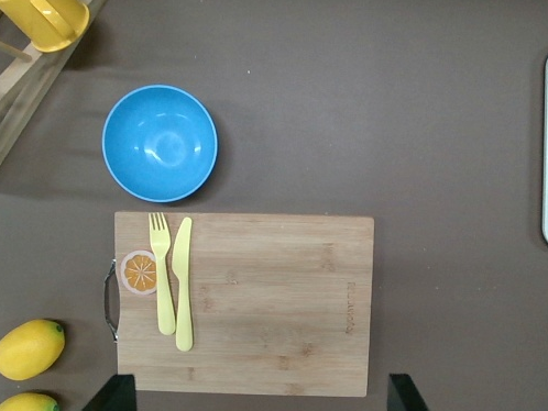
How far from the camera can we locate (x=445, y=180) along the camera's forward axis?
1.779ft

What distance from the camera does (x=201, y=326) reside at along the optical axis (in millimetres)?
553

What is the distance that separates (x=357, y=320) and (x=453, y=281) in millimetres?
138

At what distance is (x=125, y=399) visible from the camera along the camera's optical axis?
0.466ft

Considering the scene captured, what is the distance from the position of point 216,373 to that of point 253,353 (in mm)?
57

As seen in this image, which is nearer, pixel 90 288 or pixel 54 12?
pixel 54 12

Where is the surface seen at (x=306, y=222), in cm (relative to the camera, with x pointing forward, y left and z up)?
(54.0, -4.2, -2.2)

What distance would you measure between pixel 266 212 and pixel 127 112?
20.9 cm

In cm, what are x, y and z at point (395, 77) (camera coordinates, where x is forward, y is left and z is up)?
(54.0, -15.4, 16.2)

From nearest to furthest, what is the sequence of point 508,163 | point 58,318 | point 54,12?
point 54,12 < point 508,163 < point 58,318

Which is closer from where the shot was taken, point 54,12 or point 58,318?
point 54,12

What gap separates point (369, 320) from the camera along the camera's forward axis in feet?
1.777

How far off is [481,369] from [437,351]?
0.065m

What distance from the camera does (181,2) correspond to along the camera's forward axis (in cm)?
54.9

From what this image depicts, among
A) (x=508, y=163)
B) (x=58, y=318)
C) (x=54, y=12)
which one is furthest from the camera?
(x=58, y=318)

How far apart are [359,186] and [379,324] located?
7.29 inches

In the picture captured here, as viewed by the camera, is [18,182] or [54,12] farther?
[18,182]

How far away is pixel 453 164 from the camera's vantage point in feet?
1.774

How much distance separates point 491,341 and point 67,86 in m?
0.647

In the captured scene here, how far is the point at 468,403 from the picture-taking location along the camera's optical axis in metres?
0.552

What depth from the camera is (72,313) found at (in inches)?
22.55

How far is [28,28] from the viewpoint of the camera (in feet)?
1.531

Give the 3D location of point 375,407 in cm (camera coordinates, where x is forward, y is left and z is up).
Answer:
(55.8, -13.8, -27.3)
